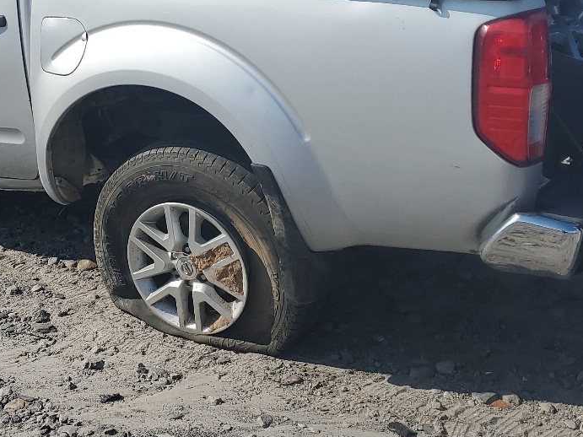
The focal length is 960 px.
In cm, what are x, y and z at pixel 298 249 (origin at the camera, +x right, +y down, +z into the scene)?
(2, 11, 354)

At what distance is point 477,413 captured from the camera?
142 inches

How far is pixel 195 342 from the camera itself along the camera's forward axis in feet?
13.1

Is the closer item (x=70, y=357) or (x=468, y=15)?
(x=468, y=15)

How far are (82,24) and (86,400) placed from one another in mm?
1444

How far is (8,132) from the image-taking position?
420 centimetres

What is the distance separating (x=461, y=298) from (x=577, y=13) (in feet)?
4.41

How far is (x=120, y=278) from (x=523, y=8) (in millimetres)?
1983

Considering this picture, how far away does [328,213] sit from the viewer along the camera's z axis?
3414mm

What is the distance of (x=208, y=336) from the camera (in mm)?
3914

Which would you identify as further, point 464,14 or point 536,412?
point 536,412

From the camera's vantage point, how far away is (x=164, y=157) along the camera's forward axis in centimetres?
368

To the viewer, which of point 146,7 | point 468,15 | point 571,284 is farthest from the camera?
point 571,284

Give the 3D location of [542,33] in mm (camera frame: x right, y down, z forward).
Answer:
(753, -565, 3001)

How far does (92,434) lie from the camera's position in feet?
11.0

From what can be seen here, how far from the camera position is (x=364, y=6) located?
3.13 metres

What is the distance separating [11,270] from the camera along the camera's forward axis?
461cm

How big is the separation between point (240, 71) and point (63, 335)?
1431 millimetres

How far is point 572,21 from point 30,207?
3097 millimetres

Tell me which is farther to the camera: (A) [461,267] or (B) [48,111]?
(A) [461,267]

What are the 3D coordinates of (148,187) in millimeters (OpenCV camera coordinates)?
(-556, -118, 3738)

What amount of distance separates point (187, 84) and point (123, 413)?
1.20 meters

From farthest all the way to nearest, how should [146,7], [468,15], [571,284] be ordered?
1. [571,284]
2. [146,7]
3. [468,15]
